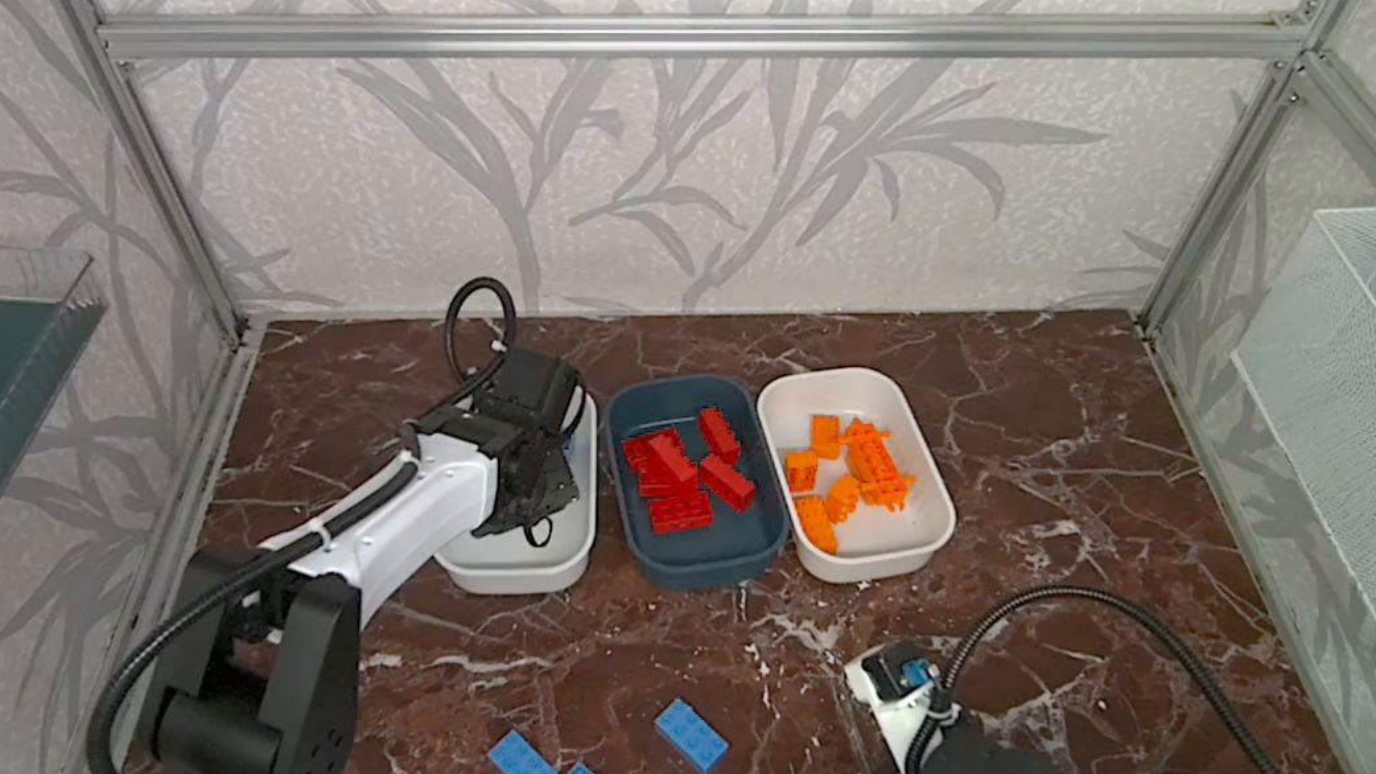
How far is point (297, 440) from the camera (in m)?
1.111
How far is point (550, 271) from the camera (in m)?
1.221
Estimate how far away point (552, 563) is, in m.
0.933
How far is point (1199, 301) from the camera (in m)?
1.192
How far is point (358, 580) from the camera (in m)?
0.521
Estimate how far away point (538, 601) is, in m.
0.978
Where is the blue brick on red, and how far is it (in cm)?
(682, 724), 88.5 cm
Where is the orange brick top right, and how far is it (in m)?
(824, 432), 1.097 m
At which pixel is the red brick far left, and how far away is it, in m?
(737, 490), 1.036 m
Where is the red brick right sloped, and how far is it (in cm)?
(655, 481), 105.0 cm
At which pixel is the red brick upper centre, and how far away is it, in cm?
(720, 436), 107.1 cm
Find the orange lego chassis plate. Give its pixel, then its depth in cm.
(872, 468), 103.4 cm
